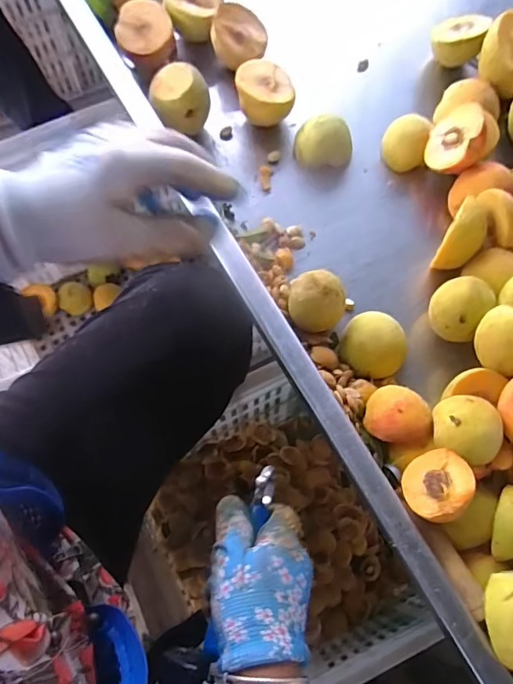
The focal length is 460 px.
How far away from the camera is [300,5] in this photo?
95.4cm

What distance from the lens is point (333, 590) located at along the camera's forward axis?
1.843 feet

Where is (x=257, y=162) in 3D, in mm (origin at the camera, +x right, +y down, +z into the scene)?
(3, -173, 546)

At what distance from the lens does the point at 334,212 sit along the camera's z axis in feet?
1.74

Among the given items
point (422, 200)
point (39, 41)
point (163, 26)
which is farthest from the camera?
point (39, 41)

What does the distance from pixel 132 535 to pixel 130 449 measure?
0.09m

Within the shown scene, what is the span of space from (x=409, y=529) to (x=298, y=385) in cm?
14.4

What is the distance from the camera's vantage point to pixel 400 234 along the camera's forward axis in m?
0.51

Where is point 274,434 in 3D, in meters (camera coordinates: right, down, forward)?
(0.027, 0.148, 0.671)

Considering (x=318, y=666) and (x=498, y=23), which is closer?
(x=318, y=666)

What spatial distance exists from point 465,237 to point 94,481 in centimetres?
42.1

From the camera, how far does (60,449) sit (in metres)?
0.41

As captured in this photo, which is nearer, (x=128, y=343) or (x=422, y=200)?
(x=128, y=343)

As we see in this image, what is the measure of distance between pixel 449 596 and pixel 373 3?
3.189ft

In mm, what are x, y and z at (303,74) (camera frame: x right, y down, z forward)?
(93, -469, 1011)

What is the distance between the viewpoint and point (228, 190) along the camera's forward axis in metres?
0.36

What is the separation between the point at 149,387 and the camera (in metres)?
0.43

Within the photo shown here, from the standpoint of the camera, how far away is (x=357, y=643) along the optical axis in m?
0.49

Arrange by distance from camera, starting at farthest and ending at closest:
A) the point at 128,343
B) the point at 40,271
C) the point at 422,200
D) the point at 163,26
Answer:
the point at 40,271 > the point at 163,26 > the point at 422,200 > the point at 128,343

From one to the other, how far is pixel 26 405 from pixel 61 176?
206 millimetres

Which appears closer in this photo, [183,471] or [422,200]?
[422,200]

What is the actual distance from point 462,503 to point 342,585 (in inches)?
13.58

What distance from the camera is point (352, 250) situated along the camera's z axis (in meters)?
0.50
